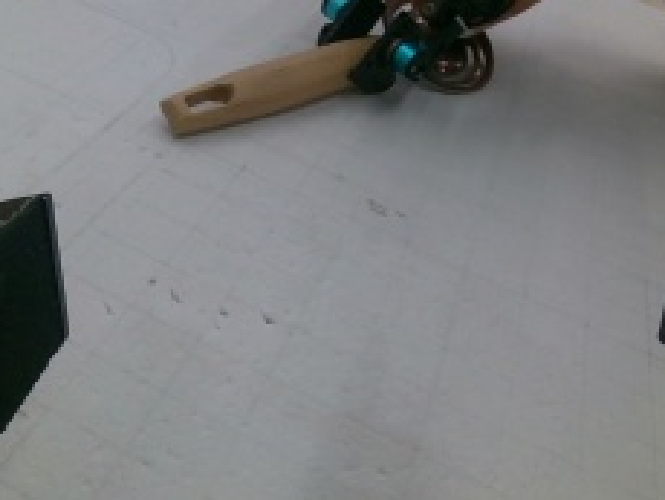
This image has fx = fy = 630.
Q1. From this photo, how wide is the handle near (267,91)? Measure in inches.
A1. About 1.0 in.

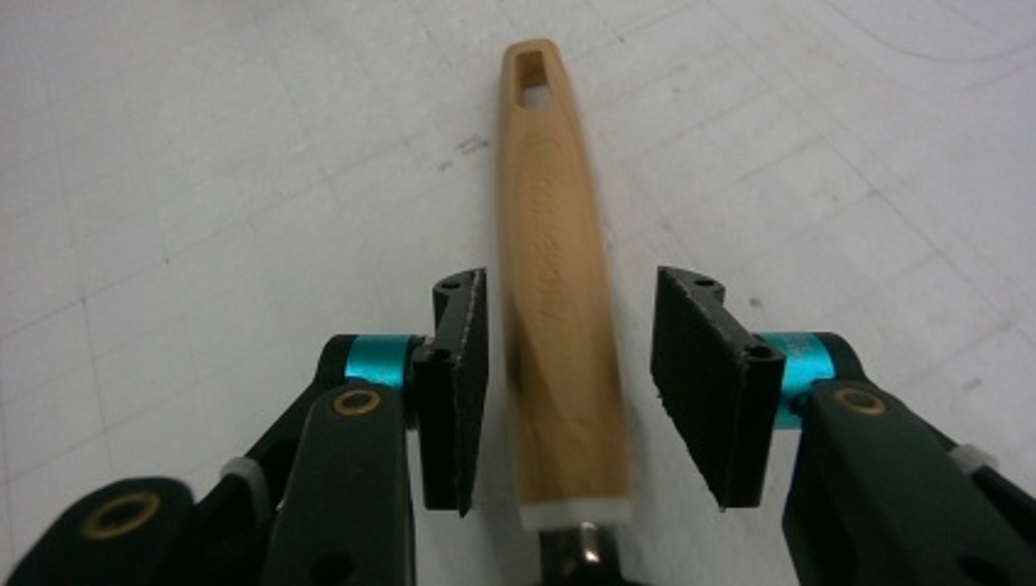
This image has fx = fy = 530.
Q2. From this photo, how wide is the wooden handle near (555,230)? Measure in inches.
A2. About 0.7 in.

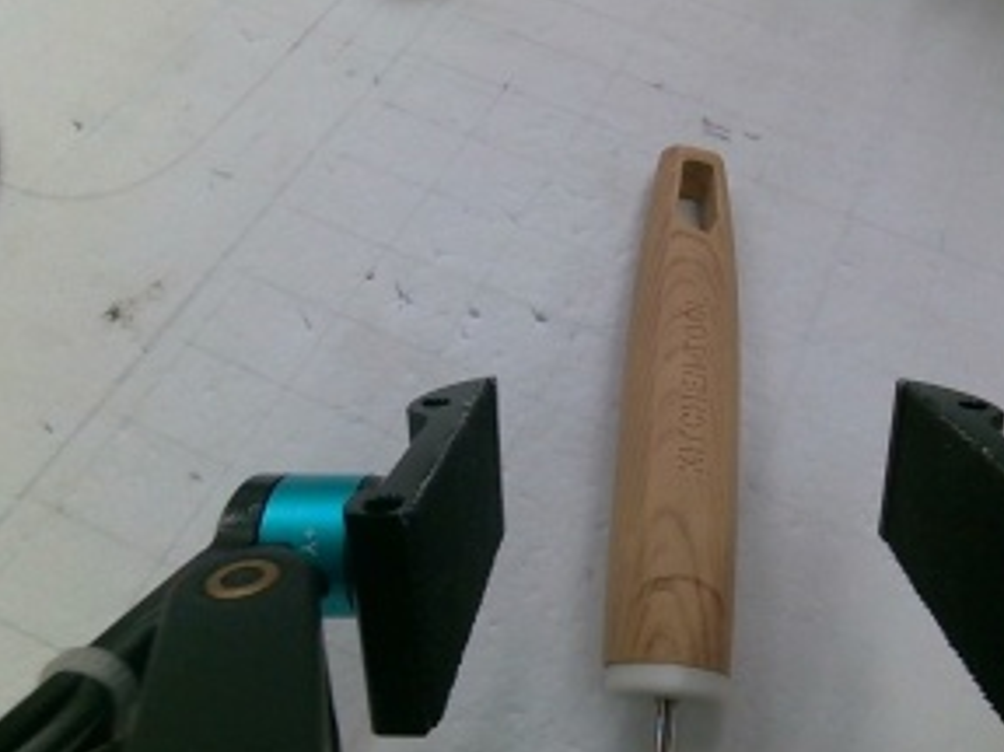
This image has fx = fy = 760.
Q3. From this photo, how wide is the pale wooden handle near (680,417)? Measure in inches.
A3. About 0.8 in.

